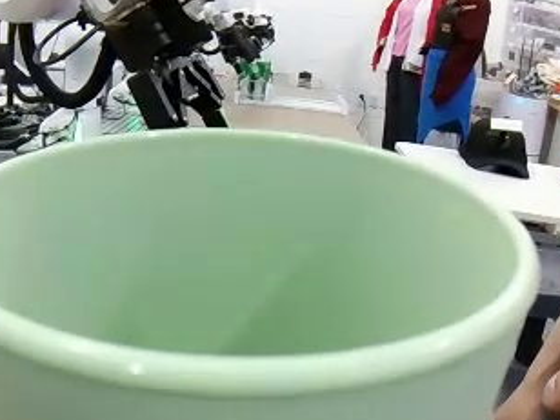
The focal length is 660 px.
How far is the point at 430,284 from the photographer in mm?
109

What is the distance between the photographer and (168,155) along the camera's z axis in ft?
0.391

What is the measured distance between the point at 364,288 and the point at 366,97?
4622mm

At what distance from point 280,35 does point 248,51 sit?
2.652 metres

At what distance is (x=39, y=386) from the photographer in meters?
0.058

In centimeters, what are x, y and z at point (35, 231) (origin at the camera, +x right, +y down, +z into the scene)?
(-4.0, 0.3, 10.3)

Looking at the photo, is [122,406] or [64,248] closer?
[122,406]

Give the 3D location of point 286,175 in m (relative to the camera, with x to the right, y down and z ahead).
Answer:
(0.001, -0.007, 0.123)

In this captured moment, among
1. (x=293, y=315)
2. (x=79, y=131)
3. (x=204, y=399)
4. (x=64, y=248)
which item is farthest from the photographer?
(x=79, y=131)

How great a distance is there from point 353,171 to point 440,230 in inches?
0.81

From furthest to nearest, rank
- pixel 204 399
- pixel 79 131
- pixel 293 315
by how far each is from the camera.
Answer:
pixel 79 131 > pixel 293 315 > pixel 204 399

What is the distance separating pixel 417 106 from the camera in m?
4.097

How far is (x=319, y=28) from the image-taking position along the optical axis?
448.7cm

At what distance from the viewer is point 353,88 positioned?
4638 mm

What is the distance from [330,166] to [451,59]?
3.692 meters

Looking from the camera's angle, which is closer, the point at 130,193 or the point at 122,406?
the point at 122,406

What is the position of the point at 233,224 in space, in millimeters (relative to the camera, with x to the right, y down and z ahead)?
(-9, 3, 126)

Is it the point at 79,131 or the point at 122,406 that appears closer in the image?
the point at 122,406

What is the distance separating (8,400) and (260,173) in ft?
0.236

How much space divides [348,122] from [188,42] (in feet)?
4.569

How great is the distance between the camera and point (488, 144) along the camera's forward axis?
1576mm

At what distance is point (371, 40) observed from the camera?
14.868 feet

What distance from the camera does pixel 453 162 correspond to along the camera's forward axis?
5.275ft
